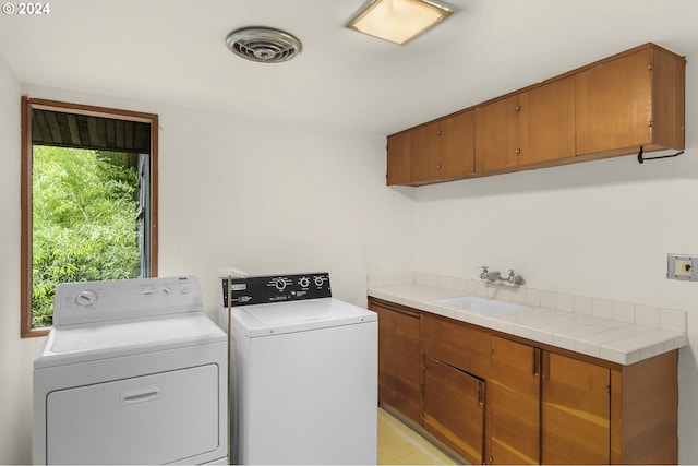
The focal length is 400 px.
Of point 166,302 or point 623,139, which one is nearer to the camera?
point 623,139

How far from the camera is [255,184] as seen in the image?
297 centimetres

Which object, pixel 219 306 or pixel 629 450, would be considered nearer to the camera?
pixel 629 450

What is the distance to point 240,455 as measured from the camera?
205cm

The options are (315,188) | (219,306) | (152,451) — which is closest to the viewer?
(152,451)

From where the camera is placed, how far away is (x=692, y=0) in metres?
1.47

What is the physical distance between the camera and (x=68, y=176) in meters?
2.46

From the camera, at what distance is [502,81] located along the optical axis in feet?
7.39

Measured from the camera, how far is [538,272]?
266 centimetres

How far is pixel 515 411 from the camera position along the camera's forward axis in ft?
7.06

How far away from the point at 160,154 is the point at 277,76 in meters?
1.03

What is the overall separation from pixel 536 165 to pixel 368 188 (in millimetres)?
1452

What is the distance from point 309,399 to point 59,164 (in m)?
2.07

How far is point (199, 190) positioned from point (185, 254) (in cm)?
45

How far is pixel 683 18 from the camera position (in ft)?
5.23

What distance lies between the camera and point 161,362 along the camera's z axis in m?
1.77

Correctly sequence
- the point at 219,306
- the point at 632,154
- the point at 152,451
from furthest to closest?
the point at 219,306, the point at 632,154, the point at 152,451

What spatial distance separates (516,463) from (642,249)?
1337 mm

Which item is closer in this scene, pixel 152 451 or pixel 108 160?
pixel 152 451

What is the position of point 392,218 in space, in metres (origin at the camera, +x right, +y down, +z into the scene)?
(0.39, -0.13, 3.59)

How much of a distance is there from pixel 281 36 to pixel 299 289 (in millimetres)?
1632

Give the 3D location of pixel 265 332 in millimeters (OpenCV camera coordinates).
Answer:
(-423, 503, 2014)

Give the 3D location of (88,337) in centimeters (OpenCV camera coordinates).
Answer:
(-121, 49, 185)
